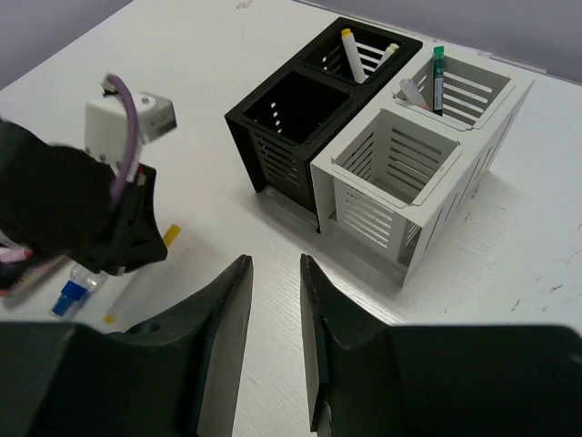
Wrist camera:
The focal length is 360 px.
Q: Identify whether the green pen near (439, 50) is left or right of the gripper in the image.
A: Right.
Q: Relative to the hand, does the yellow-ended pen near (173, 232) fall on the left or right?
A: Left.
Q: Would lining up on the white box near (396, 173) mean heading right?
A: Yes.
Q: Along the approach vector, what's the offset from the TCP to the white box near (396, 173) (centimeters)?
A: About 19.9cm.
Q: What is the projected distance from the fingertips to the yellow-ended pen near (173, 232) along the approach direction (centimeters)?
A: About 18.3cm.
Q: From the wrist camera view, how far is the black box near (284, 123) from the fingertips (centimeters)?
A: About 28.6cm.
